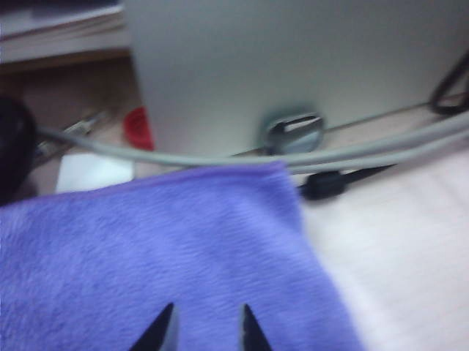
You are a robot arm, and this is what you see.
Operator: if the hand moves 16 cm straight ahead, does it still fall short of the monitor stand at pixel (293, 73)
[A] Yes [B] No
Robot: B
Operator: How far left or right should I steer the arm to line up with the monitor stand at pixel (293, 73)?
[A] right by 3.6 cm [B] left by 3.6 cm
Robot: A
